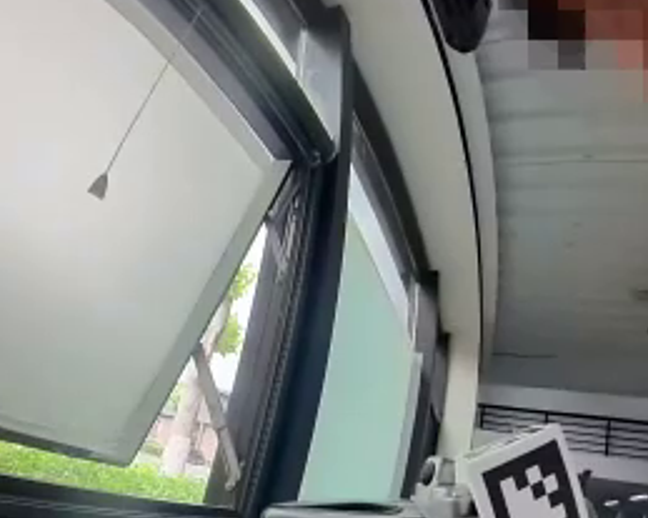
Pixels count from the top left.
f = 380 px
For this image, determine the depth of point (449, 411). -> 304 cm
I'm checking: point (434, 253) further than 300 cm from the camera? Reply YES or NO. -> NO
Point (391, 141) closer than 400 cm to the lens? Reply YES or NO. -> YES
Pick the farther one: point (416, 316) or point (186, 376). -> Point (416, 316)
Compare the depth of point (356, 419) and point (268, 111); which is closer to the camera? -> Point (268, 111)
